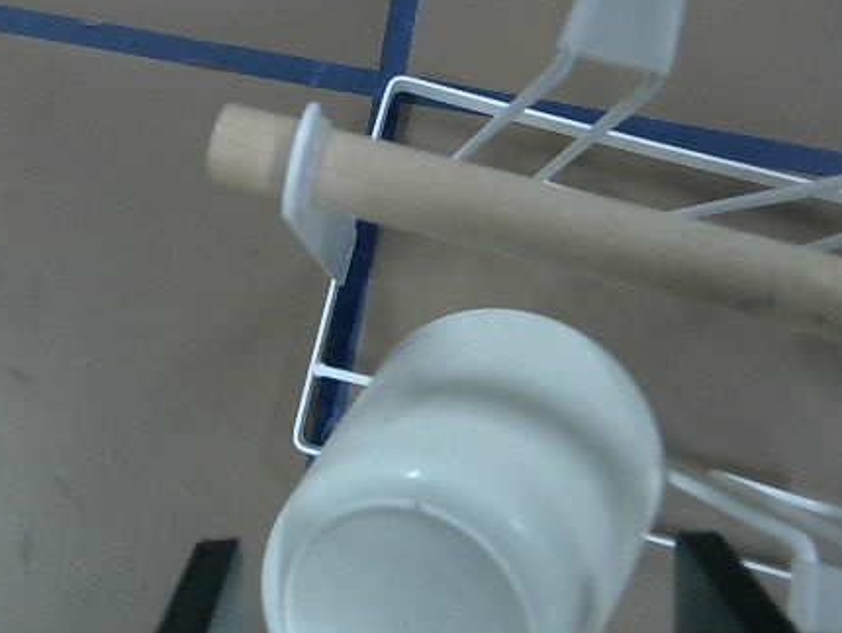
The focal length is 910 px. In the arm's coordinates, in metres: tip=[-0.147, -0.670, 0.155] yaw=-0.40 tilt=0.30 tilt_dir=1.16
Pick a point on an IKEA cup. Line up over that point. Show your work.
IKEA cup: at (480, 463)
Spot straight below the gripper: (454, 573)
Error right in the image: about 0.005 m
Error up in the image: about 0.018 m
Image right, in the arm's axes = (cos(yaw), sin(yaw)) = (cos(-0.40), sin(-0.40)) = (0.921, -0.389)
Image up, in the arm's axes = (-sin(yaw), cos(yaw)) = (0.389, 0.921)
Move = error right * image right + error up * image up = 0.005 * (0.921, -0.389) + 0.018 * (0.389, 0.921) = (0.012, 0.015) m
New position = tip + move = (-0.147, -0.670) + (0.012, 0.015) = (-0.135, -0.655) m
Length of the move = sqrt(0.012^2 + 0.015^2) = 0.019 m
Lined up before moving (within 0.02 m)? 0.019 < 0.02, so yes
